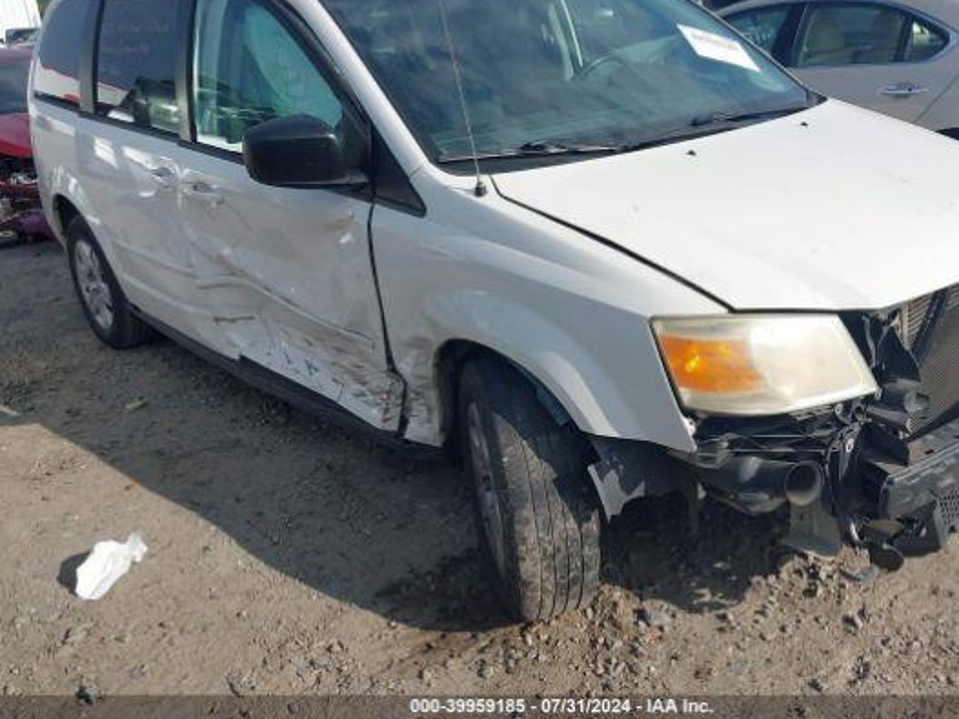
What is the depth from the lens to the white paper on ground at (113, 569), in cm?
340.4
